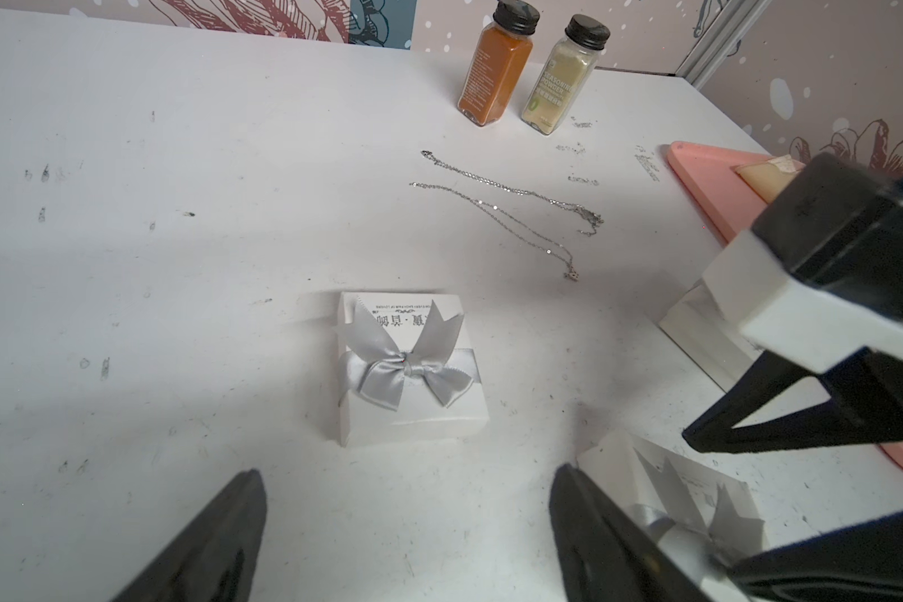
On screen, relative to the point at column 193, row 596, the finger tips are higher.
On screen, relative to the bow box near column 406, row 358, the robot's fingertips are lower.
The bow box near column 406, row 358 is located 4 inches from the end effector's fingertips.
